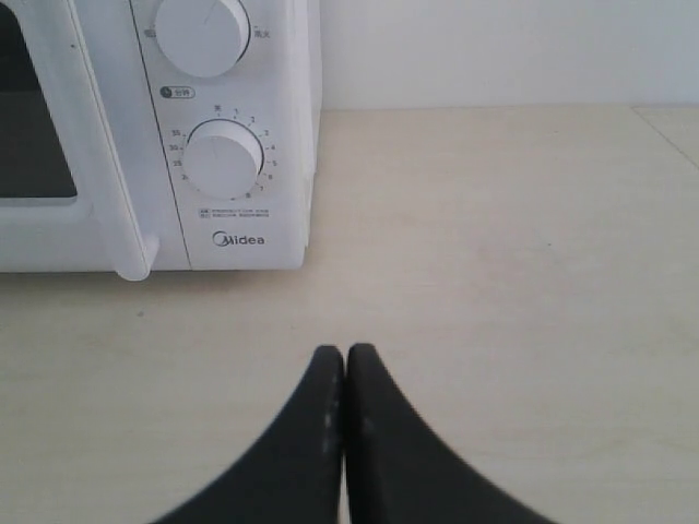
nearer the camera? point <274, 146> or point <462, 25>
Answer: point <274, 146>
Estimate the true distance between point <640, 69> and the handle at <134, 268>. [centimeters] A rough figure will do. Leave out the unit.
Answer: 59
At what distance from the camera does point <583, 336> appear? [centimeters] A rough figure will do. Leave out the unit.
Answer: 35
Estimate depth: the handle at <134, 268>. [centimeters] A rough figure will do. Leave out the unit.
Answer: 34
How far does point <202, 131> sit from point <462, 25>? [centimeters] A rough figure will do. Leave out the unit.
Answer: 39
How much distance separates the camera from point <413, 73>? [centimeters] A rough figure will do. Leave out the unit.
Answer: 63
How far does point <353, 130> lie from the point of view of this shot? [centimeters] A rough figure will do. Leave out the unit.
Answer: 61
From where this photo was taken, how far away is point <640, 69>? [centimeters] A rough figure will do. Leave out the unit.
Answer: 63
